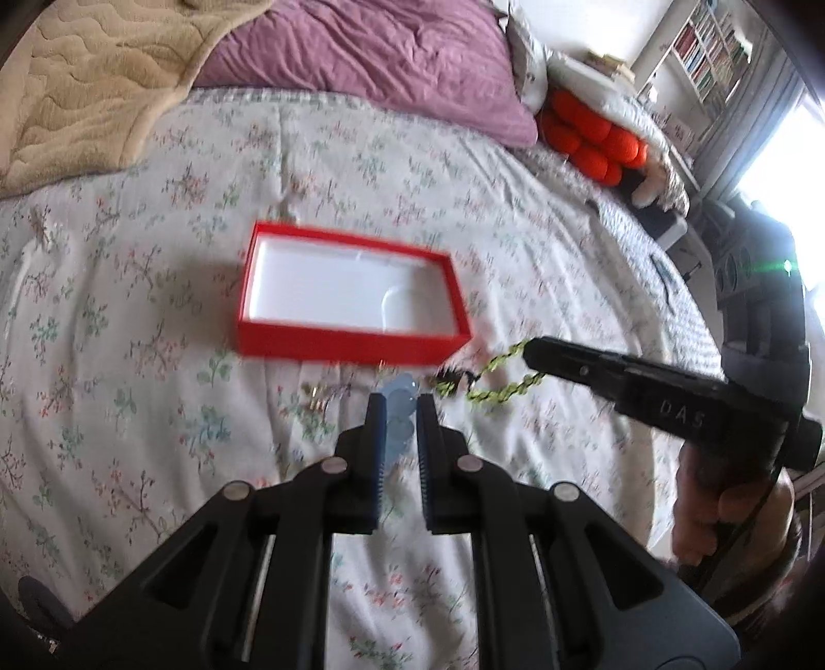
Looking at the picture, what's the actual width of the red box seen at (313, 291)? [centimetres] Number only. 10.7
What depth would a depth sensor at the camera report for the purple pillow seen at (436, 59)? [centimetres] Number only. 50.4
